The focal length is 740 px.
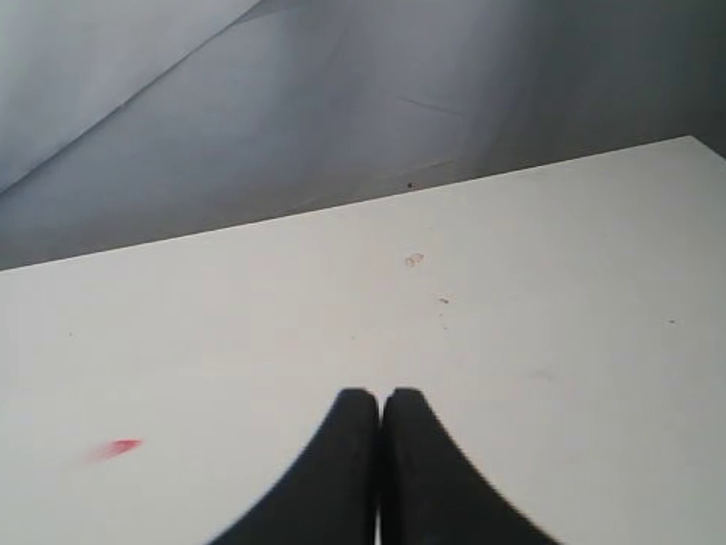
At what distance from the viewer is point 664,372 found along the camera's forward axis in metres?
0.421

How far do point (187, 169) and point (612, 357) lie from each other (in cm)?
64.9

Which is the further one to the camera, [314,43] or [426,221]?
[314,43]

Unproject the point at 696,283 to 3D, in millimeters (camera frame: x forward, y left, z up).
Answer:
(490, -219, -7)

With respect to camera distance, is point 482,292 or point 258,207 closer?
point 482,292

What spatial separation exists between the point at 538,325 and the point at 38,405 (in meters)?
0.338

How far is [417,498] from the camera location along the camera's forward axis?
0.082 meters

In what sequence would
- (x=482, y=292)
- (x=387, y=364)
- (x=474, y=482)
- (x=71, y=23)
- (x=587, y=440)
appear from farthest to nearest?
(x=71, y=23) → (x=482, y=292) → (x=387, y=364) → (x=587, y=440) → (x=474, y=482)

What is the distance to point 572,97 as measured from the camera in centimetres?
92.4

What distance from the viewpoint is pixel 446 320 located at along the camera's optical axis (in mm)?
506

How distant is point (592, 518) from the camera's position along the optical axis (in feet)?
1.127

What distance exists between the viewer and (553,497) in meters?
0.358

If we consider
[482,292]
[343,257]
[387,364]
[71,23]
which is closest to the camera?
[387,364]

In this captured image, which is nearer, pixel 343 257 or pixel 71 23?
pixel 343 257

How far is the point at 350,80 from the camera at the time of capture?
902mm

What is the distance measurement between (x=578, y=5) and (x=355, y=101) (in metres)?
0.284

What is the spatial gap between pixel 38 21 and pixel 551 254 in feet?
2.107

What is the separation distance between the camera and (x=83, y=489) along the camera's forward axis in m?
0.427

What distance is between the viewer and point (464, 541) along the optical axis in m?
0.072

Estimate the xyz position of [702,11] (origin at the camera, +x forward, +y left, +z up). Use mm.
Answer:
(884, -401, 309)

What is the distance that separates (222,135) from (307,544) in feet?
2.928

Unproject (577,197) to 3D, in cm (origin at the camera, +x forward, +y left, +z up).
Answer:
(63.0, -18.2, 6.4)

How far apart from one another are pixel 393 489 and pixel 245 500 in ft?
1.058
